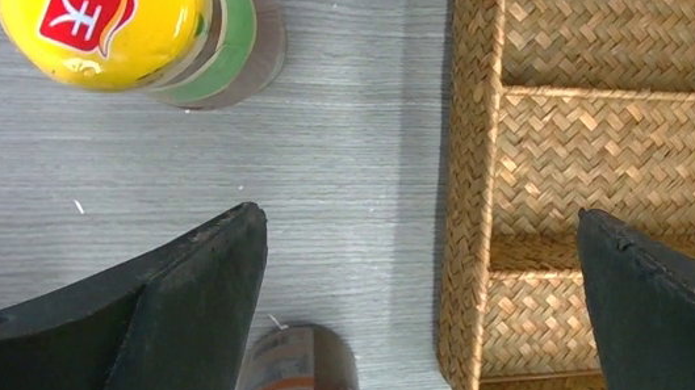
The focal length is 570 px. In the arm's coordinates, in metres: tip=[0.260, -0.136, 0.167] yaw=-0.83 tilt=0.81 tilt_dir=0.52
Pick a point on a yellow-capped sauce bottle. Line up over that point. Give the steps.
Yellow-capped sauce bottle: at (133, 11)
Spot straight below the gripper: (356, 158)
Gap right in the picture ≈ -0.058 m
Gap up in the picture ≈ 0.046 m
Picture right, in the arm's axes = (cos(yaw), sin(yaw)) = (cos(-0.83), sin(-0.83)) = (0.675, -0.738)
Picture up, in the arm's axes = (-sin(yaw), cos(yaw)) = (0.738, 0.675)
Move = gap right × picture right + gap up × picture up = -0.058 × (0.675, -0.738) + 0.046 × (0.738, 0.675) = (-0.005, 0.074) m
Goal = tip + move = (0.260, -0.136) + (-0.005, 0.074) = (0.255, -0.062) m
Length of the move = √((-0.005)² + 0.074²) = 0.074 m
Already lined up (within 0.02 m)? 0.074 ≥ 0.02, so no
